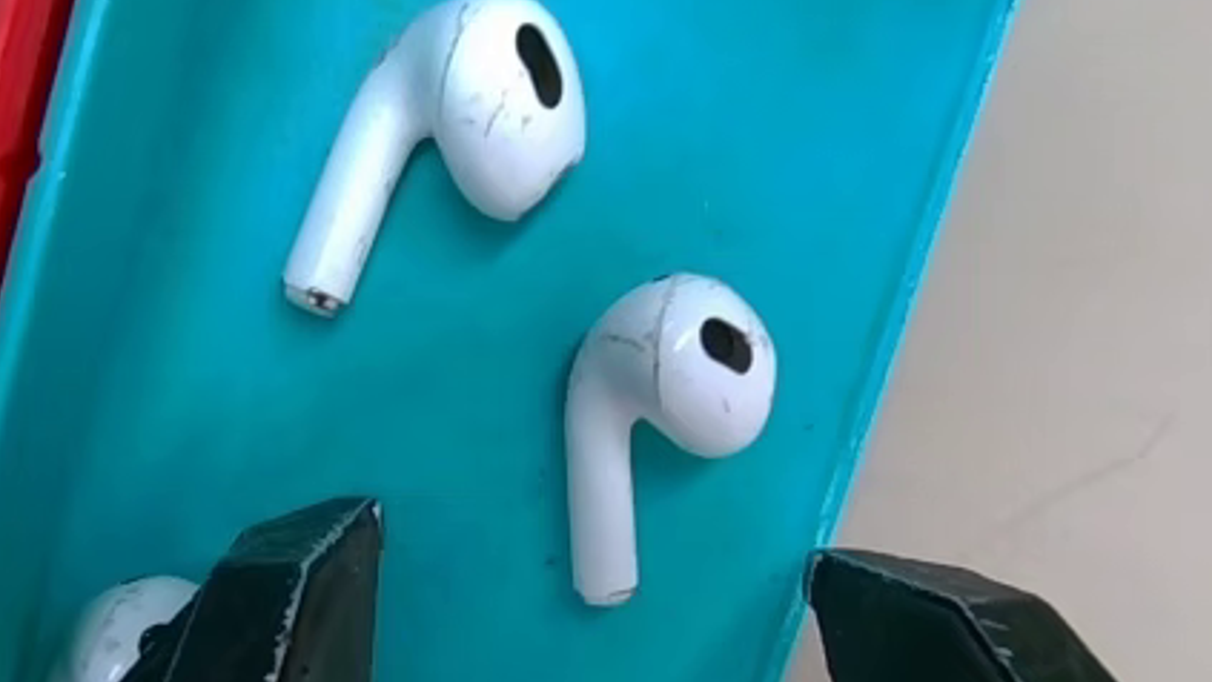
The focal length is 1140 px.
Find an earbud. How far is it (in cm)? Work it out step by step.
Location: (477, 75)
Endpoints: (313, 197), (575, 60)
Span in pixels = sqrt((575 - 313)^2 + (197 - 60)^2) = 296 px
Actual span: about 2.5 cm
Distance = focal length * actual span / span in pixels = 1140 * 2.5 / 296 = 9.6 cm
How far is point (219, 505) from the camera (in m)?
0.10
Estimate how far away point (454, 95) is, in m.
0.09
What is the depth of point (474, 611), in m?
0.10
